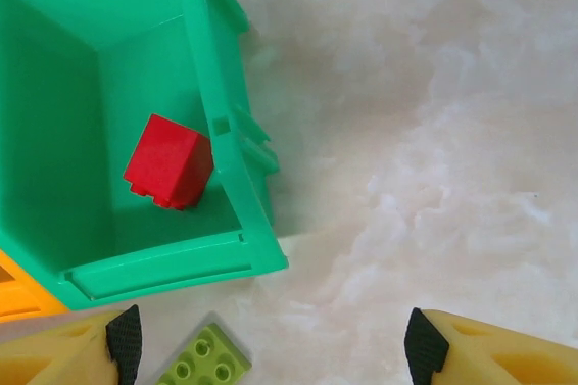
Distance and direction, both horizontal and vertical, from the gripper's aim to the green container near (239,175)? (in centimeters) Left: 1.2 cm, then up: 0.8 cm
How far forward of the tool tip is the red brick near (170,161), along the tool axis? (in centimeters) 12.1 cm
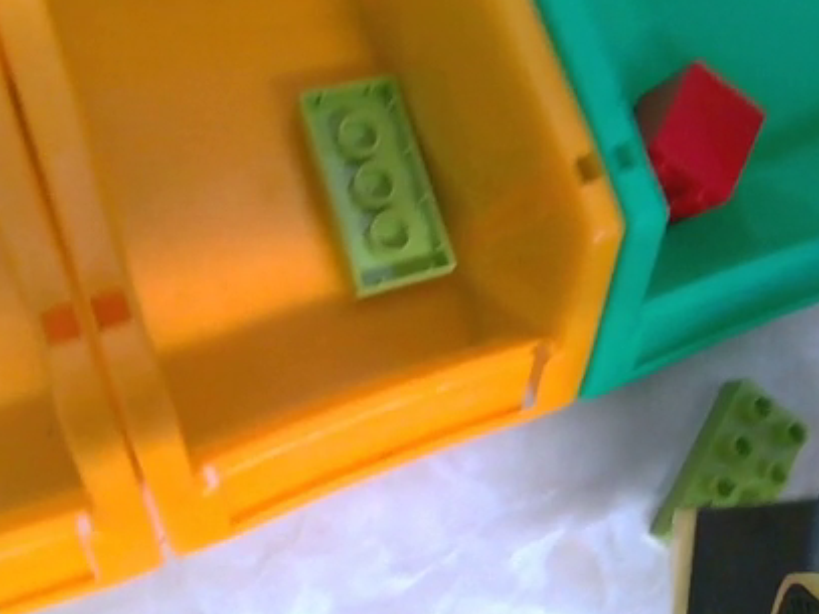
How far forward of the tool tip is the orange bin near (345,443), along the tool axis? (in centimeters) 9.8 cm
